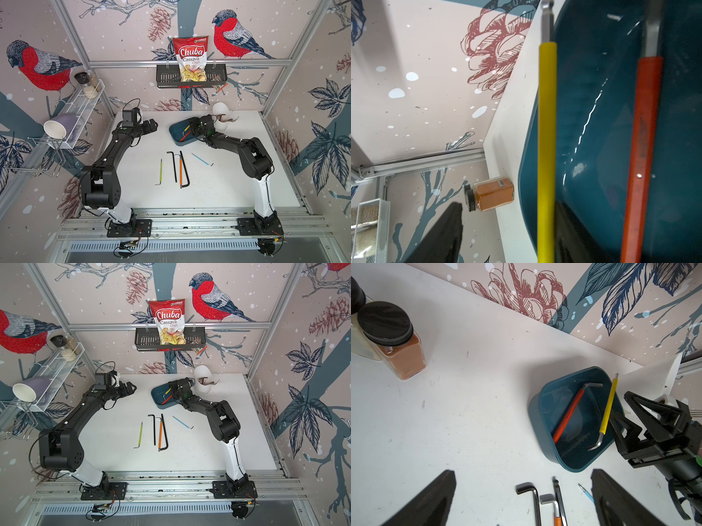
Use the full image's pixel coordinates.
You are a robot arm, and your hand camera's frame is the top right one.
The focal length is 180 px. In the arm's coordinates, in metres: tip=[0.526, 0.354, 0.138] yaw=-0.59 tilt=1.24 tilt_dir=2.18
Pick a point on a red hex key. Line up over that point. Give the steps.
Red hex key: pixel (643, 145)
Spot straight below the gripper: (644, 176)
Gap right in the image ≈ -0.001 m
Gap up in the image ≈ 0.023 m
Image right, in the arm's axes = (cos(yaw), sin(yaw)) = (cos(-0.59), sin(-0.59)) = (0.831, -0.556)
Image up, in the arm's axes = (-sin(yaw), cos(yaw)) = (0.556, 0.831)
Move = gap right × image right + gap up × image up = -0.001 × (0.831, -0.556) + 0.023 × (0.556, 0.831) = (0.012, 0.020) m
New position = tip + move = (0.526, 0.354) + (0.012, 0.020) = (0.538, 0.374) m
Distance to move = √(0.012² + 0.020²) = 0.023 m
Lined up before moving (within 0.02 m)? 0.023 ≥ 0.02, so no
